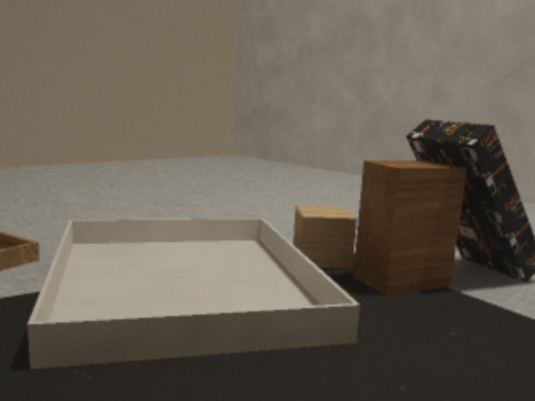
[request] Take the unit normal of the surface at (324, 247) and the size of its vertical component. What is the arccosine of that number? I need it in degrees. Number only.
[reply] 90
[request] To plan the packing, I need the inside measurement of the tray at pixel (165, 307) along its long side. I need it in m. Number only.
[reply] 0.220
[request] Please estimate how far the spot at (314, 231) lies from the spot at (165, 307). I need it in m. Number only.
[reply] 0.151
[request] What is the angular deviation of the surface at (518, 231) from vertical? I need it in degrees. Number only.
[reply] 0
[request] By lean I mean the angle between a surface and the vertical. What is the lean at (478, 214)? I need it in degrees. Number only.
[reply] 36
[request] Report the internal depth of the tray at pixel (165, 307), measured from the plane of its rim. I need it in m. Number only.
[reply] 0.022
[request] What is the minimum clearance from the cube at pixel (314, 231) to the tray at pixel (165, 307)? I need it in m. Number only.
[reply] 0.011
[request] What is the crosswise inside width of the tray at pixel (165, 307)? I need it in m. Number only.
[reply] 0.175
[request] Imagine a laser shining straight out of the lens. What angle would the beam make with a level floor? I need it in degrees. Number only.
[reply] 11
